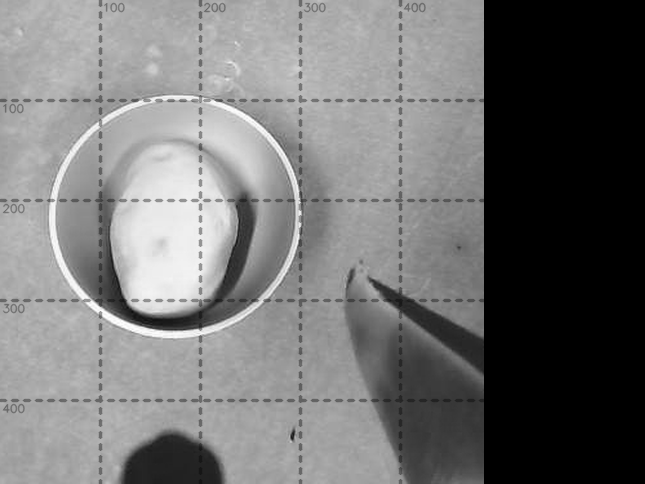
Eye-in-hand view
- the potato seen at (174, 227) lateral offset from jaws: Right 0.6 cm
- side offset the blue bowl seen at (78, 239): Left 4.3 cm
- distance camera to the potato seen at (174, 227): 27.3 cm
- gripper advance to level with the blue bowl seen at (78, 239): 14.8 cm
